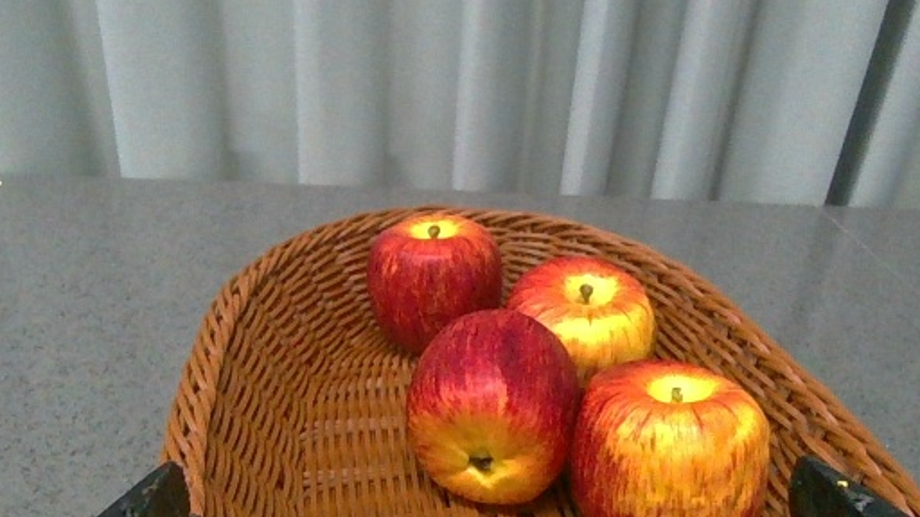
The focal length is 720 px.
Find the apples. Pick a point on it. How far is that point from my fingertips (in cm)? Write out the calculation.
Where the fingertips would meet: pixel (474, 470), depth ≈ 10.2 cm
Apples: pixel (493, 404), depth ≈ 25.7 cm
Forward = object depth - fingertip depth = 25.7 - 10.2 = 15.5 cm
Right of the fingertips ≈ 2.0 cm
Down from the fingertips ≈ 0.9 cm
Straight-line distance = √(forward² + right² + down²) = √(15.5² + 2.0² + 0.9²) = 15.7 cm
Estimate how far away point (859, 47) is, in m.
0.584
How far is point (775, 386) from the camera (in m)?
0.289
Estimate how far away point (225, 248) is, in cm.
52.8
